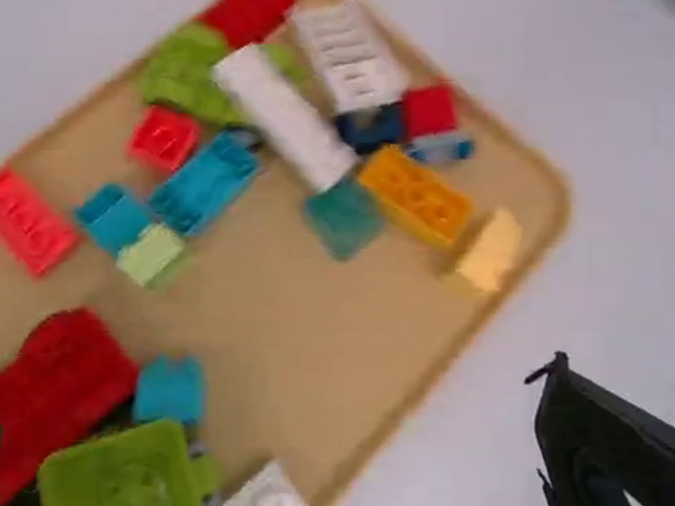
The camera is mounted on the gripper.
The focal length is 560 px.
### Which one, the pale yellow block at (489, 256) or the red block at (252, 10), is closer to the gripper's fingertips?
pale yellow block

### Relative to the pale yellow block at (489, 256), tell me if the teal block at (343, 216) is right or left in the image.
left

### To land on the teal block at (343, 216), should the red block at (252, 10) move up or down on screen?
down

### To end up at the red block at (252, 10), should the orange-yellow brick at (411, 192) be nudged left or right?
left

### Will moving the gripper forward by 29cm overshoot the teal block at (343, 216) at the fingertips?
Yes.

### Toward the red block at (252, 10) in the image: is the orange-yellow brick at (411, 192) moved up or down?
up

